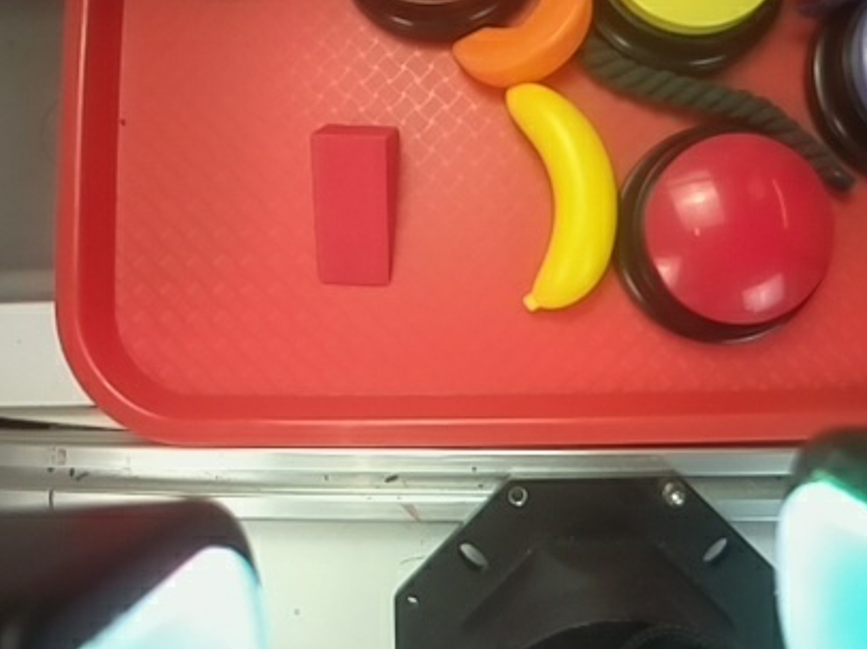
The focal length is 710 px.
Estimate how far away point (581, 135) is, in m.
0.271
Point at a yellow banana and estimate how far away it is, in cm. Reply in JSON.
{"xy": [573, 195], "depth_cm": 27.1}
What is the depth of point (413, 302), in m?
0.286
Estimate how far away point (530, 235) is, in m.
0.288
